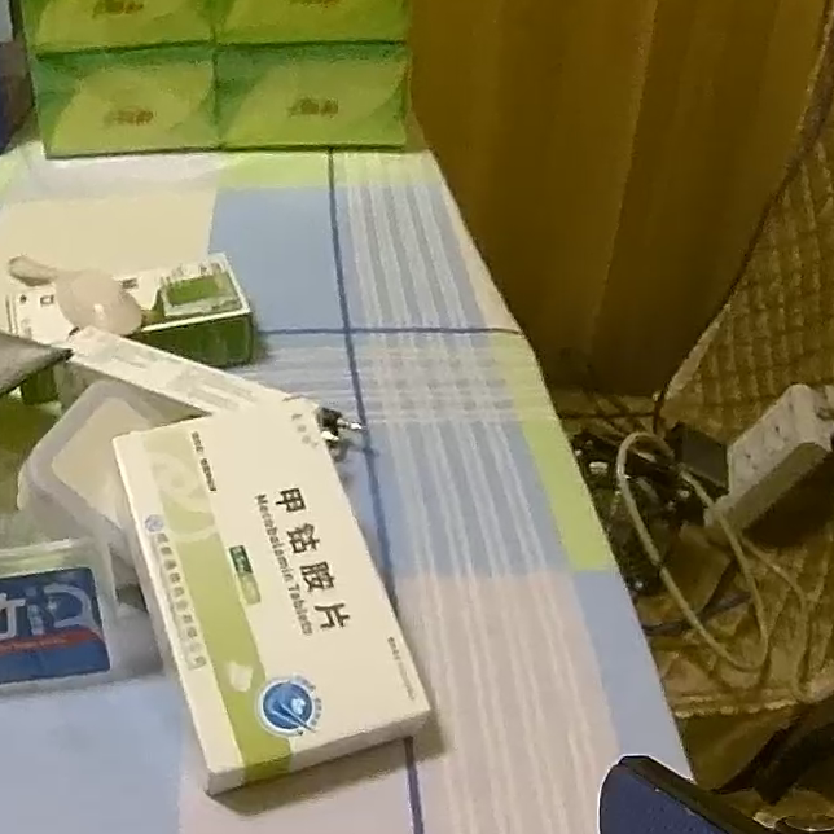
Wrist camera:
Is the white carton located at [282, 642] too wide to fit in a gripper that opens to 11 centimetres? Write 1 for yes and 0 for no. 0
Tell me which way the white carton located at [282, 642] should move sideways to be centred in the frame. right
